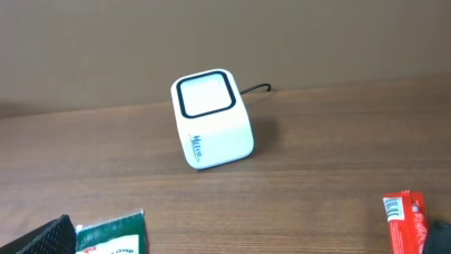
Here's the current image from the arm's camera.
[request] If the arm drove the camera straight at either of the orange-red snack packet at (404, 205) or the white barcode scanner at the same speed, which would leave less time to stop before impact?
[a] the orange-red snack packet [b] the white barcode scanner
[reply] [a] the orange-red snack packet
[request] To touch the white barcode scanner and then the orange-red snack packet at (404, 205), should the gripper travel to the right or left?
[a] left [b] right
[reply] [b] right
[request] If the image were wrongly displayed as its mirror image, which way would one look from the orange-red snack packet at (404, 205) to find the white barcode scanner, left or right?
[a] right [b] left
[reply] [a] right
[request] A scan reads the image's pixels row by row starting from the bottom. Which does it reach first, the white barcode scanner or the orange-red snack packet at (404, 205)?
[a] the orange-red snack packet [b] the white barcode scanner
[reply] [a] the orange-red snack packet
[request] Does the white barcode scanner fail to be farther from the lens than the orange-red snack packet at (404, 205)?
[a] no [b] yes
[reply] [a] no
